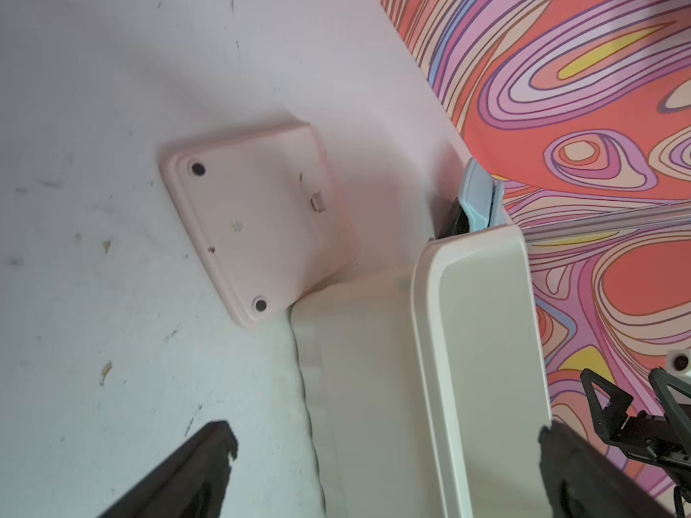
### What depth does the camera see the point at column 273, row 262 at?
Seen from the camera, the point at column 273, row 262 lies at a depth of 266 millimetres.

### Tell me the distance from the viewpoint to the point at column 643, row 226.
In this image, the depth of the point at column 643, row 226 is roughly 720 millimetres.

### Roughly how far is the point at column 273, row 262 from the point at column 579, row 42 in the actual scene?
Measured point to point, the point at column 273, row 262 and the point at column 579, row 42 are 545 millimetres apart.

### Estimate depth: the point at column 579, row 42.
Judging by eye, the point at column 579, row 42 is 455 millimetres from the camera.

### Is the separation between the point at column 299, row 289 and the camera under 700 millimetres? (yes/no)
yes

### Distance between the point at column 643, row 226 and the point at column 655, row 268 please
The distance from the point at column 643, row 226 to the point at column 655, row 268 is 104 millimetres.

